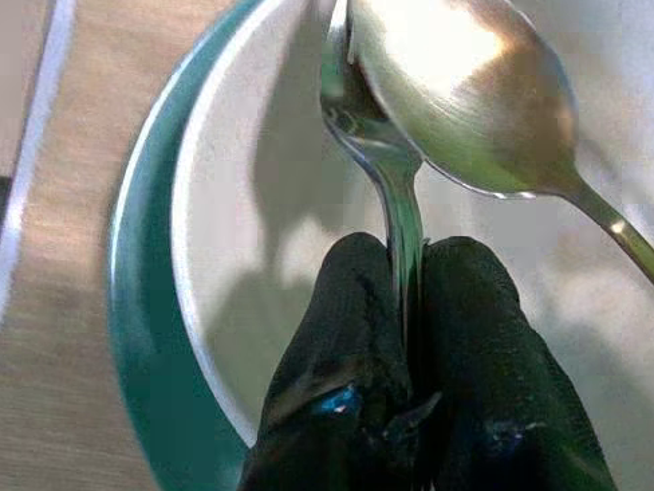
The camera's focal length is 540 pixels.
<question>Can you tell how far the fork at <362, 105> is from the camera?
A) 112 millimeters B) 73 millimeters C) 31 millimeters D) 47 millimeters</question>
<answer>A) 112 millimeters</answer>
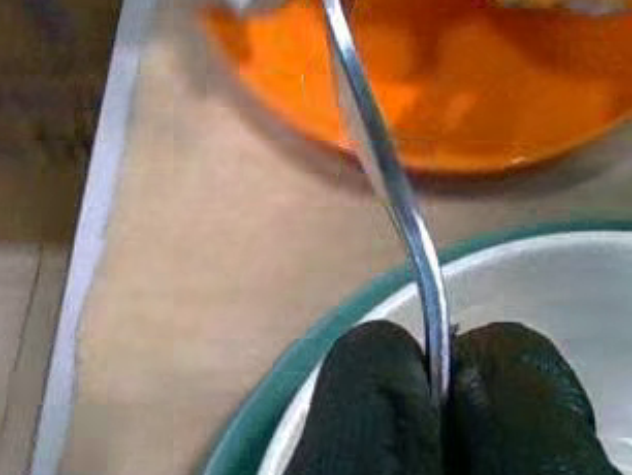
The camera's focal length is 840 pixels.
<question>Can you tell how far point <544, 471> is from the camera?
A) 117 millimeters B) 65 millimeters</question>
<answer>B) 65 millimeters</answer>
